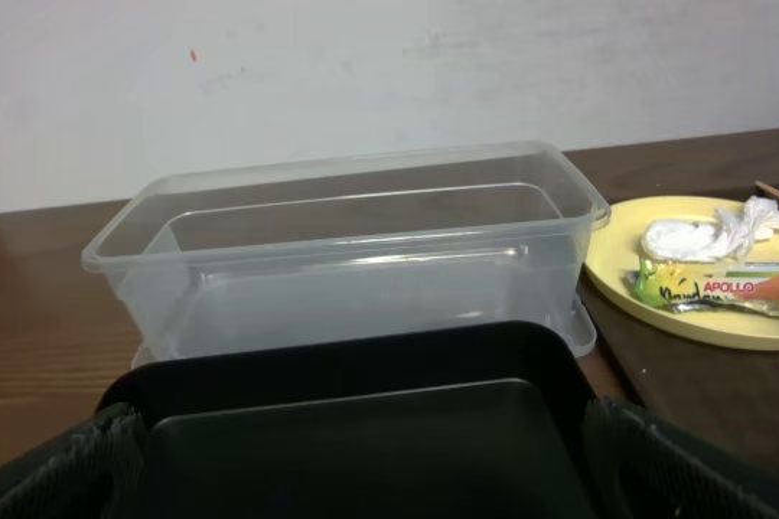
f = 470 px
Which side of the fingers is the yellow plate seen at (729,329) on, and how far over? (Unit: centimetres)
Right: 24.3 centimetres
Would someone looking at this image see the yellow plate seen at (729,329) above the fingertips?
Yes
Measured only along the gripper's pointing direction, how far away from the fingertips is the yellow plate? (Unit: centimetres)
18.4 centimetres
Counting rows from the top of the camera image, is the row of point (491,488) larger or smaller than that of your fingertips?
Larger
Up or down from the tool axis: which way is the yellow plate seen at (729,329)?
Down
